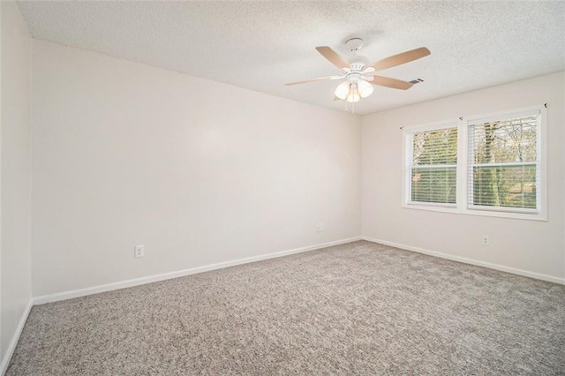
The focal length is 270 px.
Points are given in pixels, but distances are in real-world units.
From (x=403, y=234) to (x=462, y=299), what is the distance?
6.67 ft

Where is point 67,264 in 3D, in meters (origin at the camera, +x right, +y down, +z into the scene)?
(-2.08, 0.74, 2.58)

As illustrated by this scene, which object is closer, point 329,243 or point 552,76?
point 552,76

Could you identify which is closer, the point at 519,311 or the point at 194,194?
the point at 519,311

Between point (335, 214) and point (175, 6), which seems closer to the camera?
point (175, 6)

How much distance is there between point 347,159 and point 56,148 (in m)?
4.22

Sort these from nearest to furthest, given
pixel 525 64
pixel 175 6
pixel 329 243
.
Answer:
1. pixel 175 6
2. pixel 525 64
3. pixel 329 243

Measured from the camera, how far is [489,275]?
331 centimetres

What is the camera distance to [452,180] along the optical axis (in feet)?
13.4

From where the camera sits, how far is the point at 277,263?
376 cm

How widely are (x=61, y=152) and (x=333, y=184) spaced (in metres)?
3.81

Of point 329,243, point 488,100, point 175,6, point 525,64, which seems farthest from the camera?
point 329,243

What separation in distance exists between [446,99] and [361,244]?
2.73 m

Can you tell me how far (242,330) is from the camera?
2.06 metres

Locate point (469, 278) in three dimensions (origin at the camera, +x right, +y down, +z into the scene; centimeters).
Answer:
(225, 109, 321)

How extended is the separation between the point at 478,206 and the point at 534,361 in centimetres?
253

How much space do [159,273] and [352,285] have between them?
2211 mm

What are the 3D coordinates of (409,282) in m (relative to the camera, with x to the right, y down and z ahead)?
(1.47, 1.09, 3.08)

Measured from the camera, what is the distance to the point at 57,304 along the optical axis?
96.8 inches

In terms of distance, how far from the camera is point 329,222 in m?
4.79

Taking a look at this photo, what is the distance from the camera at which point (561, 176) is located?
3.10 meters

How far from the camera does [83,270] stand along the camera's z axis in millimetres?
2646

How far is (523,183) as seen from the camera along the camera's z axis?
3424 millimetres
